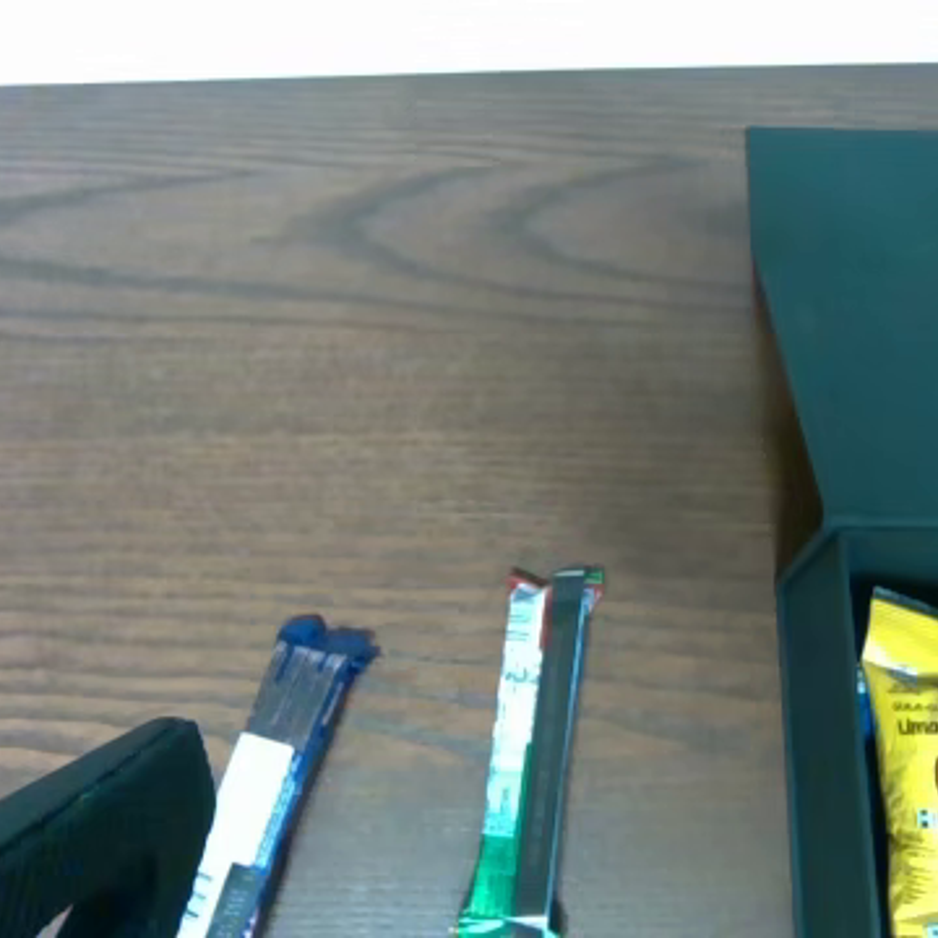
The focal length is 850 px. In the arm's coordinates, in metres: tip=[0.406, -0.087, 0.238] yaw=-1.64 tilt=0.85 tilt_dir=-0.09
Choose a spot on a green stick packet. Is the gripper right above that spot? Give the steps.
Green stick packet: at (538, 759)
Going straight down, the gripper lands at: (570, 804)
Error right in the picture ≈ -0.012 m
Error up in the picture ≈ 0.015 m
Picture right, in the arm's axes = (cos(yaw), sin(yaw)) = (cos(-1.64), sin(-1.64)) = (-0.069, -0.998)
Picture up, in the arm's axes = (-sin(yaw), cos(yaw)) = (0.998, -0.069)
Move = error right · picture right + error up · picture up = -0.012 · (-0.069, -0.998) + 0.015 · (0.998, -0.069) = (0.016, 0.011) m
Goal = tip + move = (0.406, -0.087) + (0.016, 0.011) = (0.422, -0.076) m
Distance to move = √(0.016² + 0.011²) = 0.019 m
Lined up (within 0.02 m)? 0.019 < 0.02, so yes
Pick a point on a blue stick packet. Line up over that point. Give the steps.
Blue stick packet: at (277, 759)
Going straight down, the gripper lands at: (570, 804)
Error right in the picture ≈ -0.107 m
Error up in the picture ≈ 0.015 m
Picture right, in the arm's axes = (cos(yaw), sin(yaw)) = (cos(-1.64), sin(-1.64)) = (-0.069, -0.998)
Picture up, in the arm's axes = (-sin(yaw), cos(yaw)) = (0.998, -0.069)
Move = error right · picture right + error up · picture up = -0.107 · (-0.069, -0.998) + 0.015 · (0.998, -0.069) = (0.022, 0.106) m
Goal = tip + move = (0.406, -0.087) + (0.022, 0.106) = (0.428, 0.019) m
Distance to move = √(0.022² + 0.106²) = 0.108 m
Already lined up (within 0.02 m)? 0.108 ≥ 0.02, so no
